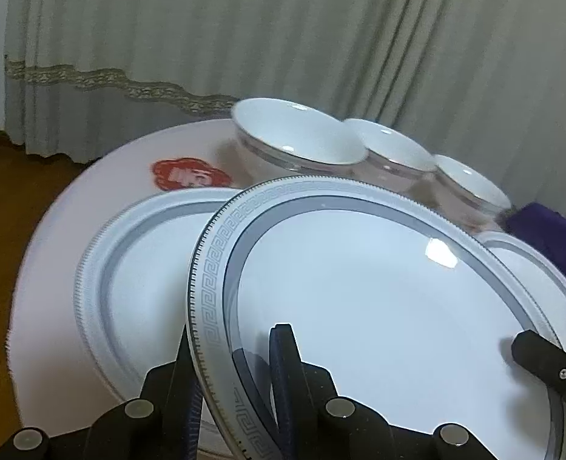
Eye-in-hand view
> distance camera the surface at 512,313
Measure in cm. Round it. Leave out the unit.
19
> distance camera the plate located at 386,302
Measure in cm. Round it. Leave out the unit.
18
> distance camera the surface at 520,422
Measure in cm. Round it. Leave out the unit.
14
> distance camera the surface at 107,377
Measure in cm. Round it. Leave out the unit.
16
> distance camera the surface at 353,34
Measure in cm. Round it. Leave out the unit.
108
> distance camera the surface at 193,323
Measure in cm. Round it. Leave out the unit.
11
